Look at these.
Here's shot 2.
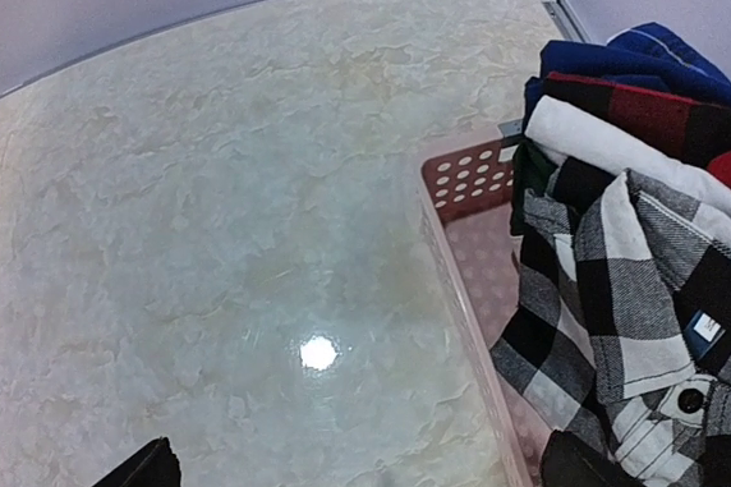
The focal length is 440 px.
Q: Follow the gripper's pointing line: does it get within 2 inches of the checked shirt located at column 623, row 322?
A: No.
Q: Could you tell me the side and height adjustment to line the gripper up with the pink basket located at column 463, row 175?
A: Slide 3 inches right and 0 inches up.
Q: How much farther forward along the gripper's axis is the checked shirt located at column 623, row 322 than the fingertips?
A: Close to 3 inches.
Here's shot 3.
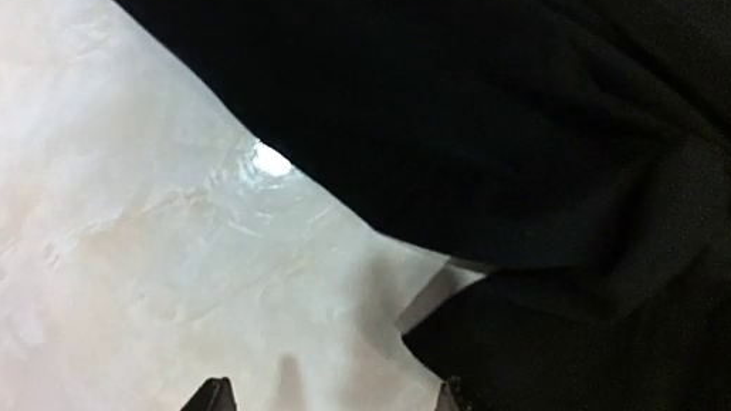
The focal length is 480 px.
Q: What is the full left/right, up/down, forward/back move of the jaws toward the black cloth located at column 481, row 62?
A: Should be 2 inches right, 2 inches up and 4 inches forward.
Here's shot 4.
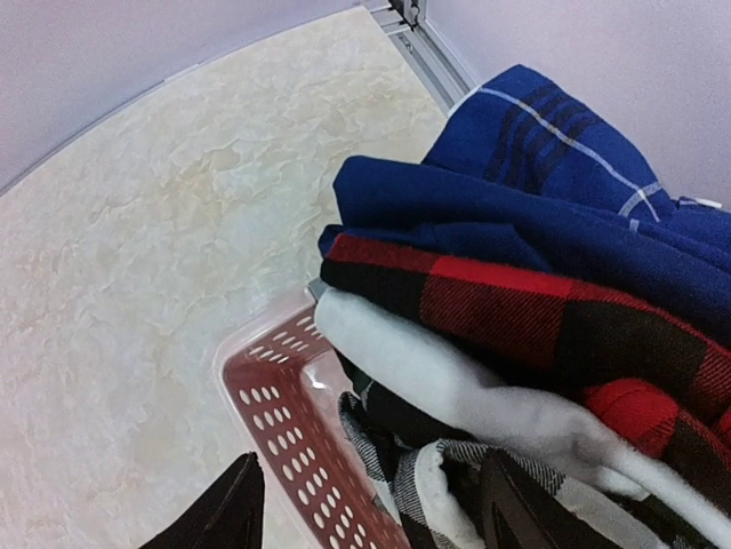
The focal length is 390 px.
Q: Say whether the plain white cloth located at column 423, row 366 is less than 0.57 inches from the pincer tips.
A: No.
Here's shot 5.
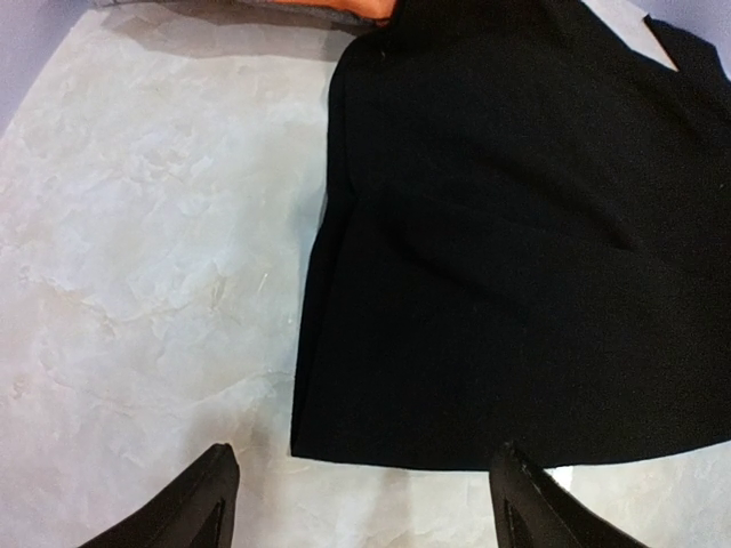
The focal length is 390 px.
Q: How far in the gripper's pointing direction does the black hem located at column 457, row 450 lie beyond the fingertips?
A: Roughly 2 inches.
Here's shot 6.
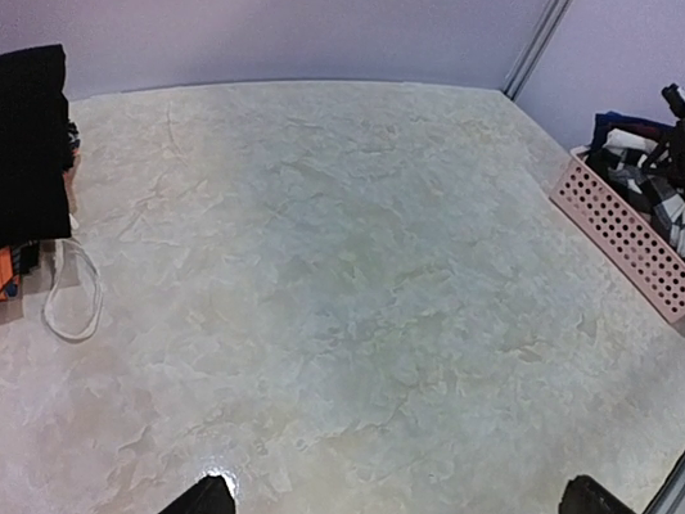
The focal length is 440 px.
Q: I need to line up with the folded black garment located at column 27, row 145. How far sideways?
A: From here, 11 inches left.
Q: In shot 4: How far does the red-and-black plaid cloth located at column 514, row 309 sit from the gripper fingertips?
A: Something like 2 inches.
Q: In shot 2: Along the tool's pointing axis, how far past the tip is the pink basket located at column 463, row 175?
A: The pink basket located at column 463, row 175: 8 inches.
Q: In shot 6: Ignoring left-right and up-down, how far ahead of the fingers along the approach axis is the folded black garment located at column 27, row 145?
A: The folded black garment located at column 27, row 145 is 8 inches ahead.
